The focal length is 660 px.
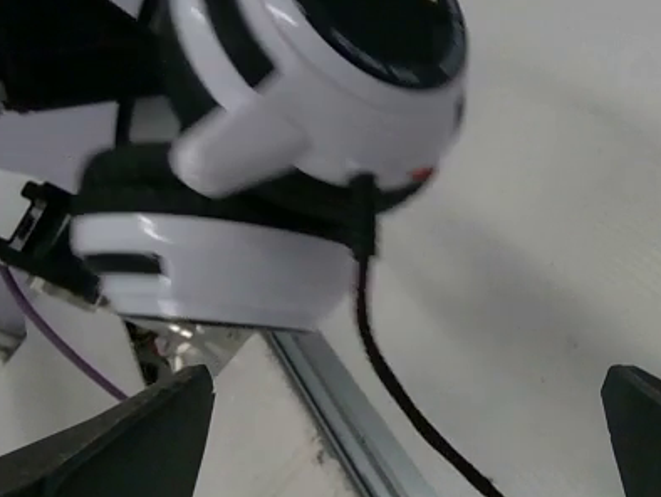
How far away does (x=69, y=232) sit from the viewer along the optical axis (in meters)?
0.495

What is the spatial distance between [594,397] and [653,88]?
199mm

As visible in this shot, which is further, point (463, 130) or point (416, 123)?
point (463, 130)

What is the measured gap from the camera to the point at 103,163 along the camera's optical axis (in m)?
0.219

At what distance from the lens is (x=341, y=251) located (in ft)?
0.713

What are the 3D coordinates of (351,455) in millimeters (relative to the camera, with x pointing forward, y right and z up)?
(414, 14, -131)

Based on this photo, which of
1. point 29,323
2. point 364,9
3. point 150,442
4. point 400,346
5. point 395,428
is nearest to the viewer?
point 150,442

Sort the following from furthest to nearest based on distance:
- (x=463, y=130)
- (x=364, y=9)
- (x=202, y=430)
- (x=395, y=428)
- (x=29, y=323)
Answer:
(x=29, y=323), (x=463, y=130), (x=395, y=428), (x=364, y=9), (x=202, y=430)

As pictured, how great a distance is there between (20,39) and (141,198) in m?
0.126

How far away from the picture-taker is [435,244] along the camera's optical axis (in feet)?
1.498

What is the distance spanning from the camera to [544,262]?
0.385 meters

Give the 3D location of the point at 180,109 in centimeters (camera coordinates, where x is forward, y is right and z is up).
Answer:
(19.6, -4.2, 3.9)

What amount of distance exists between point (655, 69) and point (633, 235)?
11.9 cm

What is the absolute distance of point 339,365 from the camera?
46.3 centimetres

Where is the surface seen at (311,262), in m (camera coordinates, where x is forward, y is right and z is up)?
(0.214, -0.006, -0.005)

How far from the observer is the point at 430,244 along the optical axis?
45.9 centimetres

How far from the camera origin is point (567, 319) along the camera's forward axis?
1.167 ft

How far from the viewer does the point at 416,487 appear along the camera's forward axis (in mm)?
372

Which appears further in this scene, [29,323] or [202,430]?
[29,323]

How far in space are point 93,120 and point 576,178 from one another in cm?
59.0

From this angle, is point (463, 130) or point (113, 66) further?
point (463, 130)

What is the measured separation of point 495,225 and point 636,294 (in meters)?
0.114

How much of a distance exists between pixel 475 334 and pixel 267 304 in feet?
0.706
